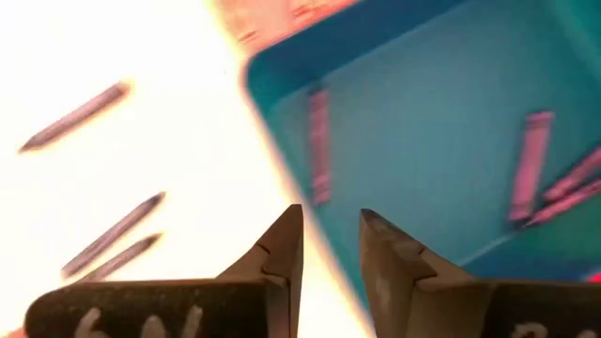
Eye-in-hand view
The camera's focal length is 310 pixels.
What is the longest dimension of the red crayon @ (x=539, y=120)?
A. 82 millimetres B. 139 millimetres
A. 82 millimetres
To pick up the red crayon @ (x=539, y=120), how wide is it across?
16 millimetres
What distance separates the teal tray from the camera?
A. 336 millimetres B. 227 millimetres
B. 227 millimetres
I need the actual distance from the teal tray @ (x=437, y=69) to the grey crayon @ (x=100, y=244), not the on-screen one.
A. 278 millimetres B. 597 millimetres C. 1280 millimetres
A. 278 millimetres
